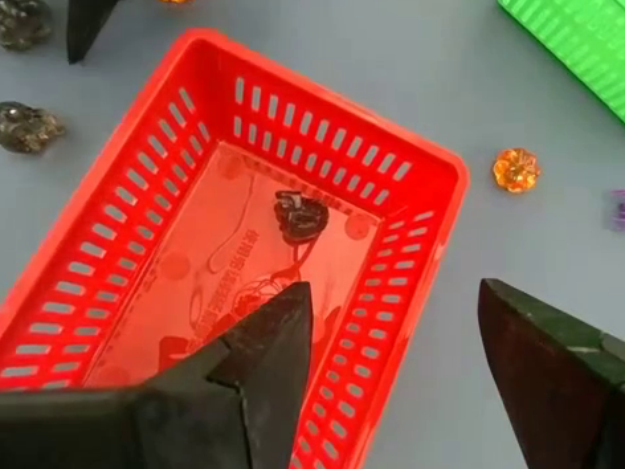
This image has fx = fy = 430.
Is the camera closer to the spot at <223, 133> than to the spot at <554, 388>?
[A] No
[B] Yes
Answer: A
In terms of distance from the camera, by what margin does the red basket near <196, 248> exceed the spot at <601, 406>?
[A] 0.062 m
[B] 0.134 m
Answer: B
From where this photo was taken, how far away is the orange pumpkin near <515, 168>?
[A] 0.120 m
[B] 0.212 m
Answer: B
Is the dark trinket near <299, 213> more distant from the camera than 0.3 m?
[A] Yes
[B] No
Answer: B
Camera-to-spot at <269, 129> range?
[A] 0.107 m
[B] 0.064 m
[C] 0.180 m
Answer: C
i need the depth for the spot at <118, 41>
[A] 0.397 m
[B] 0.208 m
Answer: B
